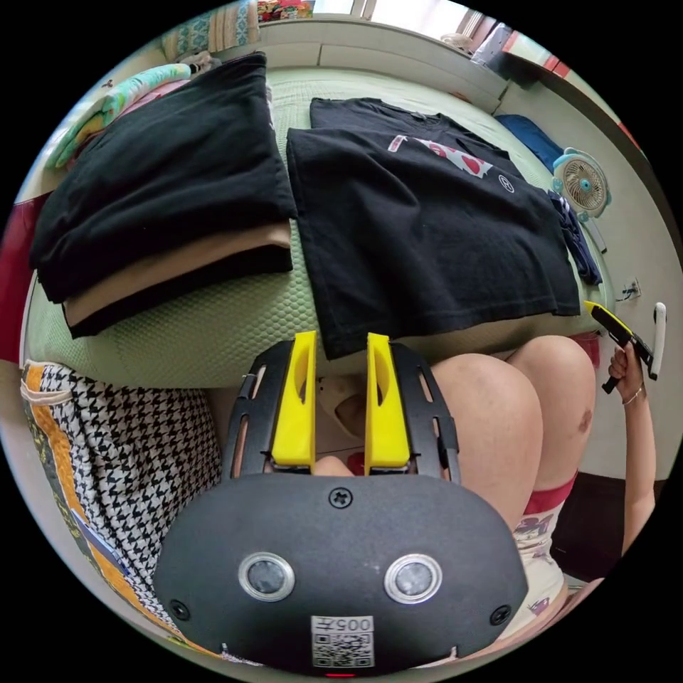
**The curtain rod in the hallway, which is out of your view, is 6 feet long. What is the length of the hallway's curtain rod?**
The hallway's curtain rod is 6 feet long.

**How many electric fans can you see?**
Just one

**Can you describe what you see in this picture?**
A gripper is held in front of a bed with dark clothes laid out and stacked on it, while a person sits close by with bare knees showing.

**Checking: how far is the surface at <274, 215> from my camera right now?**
14.8 centimetres

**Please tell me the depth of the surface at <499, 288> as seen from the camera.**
21.8 centimetres

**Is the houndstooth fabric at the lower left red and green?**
No, the houndstooth pattern is black and white.

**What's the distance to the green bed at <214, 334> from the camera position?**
18.8 centimetres

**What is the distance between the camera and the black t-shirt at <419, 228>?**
20.5 centimetres

